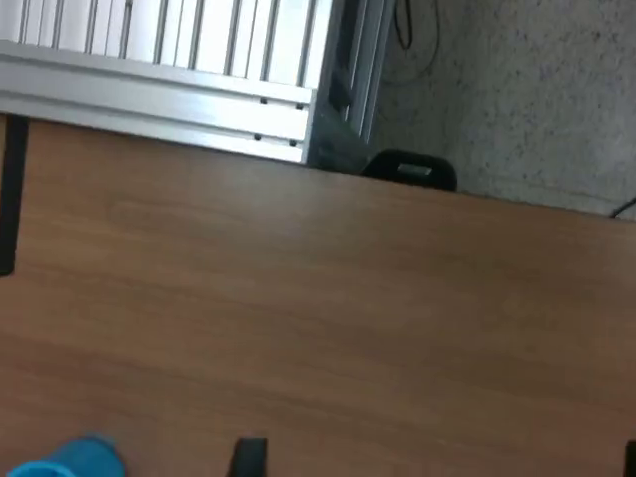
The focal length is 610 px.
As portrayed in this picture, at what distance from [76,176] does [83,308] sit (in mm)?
127

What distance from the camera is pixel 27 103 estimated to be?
20.54 inches

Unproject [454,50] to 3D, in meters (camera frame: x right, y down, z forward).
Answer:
(0.265, -0.366, 1.197)

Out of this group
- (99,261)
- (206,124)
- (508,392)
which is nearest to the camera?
(206,124)

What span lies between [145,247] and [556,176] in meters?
0.887

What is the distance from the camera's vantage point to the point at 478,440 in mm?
548

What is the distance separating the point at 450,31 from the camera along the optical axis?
1.196m

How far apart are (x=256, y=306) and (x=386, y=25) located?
71.0 cm

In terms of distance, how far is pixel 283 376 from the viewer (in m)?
0.569

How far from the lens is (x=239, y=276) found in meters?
0.567

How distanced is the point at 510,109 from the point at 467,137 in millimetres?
95

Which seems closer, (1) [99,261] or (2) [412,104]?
(1) [99,261]

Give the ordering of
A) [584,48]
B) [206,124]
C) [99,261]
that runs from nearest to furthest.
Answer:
[206,124]
[99,261]
[584,48]

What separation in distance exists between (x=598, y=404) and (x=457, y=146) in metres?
0.753

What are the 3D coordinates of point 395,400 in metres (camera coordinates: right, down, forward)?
(0.070, 0.147, 0.556)

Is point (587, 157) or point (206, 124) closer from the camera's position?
point (206, 124)

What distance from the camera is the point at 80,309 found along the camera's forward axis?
0.592 m

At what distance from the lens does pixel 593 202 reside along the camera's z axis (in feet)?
3.911

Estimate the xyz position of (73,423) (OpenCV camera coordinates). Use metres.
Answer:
(-0.240, 0.182, 0.604)

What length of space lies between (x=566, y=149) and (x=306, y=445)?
865mm

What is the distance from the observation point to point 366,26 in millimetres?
1083

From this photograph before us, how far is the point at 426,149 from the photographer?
1.217 m

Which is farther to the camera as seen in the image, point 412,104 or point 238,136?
point 412,104
